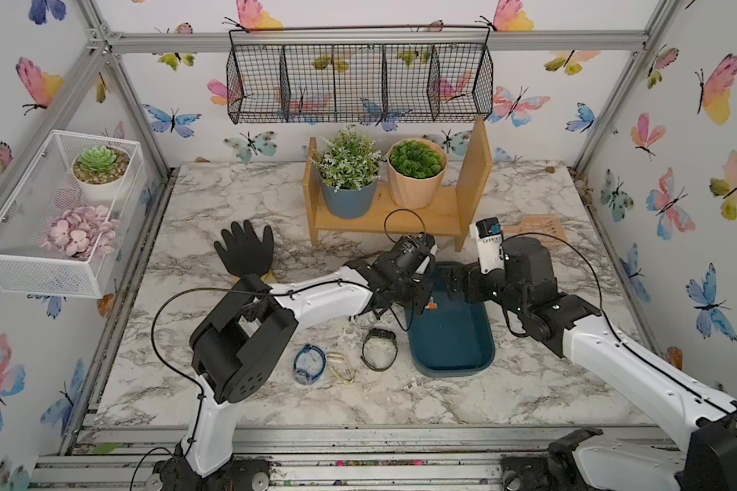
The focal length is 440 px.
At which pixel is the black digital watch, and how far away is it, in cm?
(382, 332), 87.4 cm
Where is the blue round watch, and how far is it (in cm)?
(309, 361), 89.0 cm
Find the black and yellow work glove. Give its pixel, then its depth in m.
(239, 247), 1.054 m
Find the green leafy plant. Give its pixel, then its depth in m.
(347, 162), 0.906 m
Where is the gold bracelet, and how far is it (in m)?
(334, 357), 0.879 m
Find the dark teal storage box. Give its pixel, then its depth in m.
(465, 345), 0.901 m
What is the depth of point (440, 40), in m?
0.943
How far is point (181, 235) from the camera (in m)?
1.096
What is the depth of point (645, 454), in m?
0.551
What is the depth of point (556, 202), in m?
1.159
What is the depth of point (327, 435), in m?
0.823
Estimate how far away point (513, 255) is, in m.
0.653
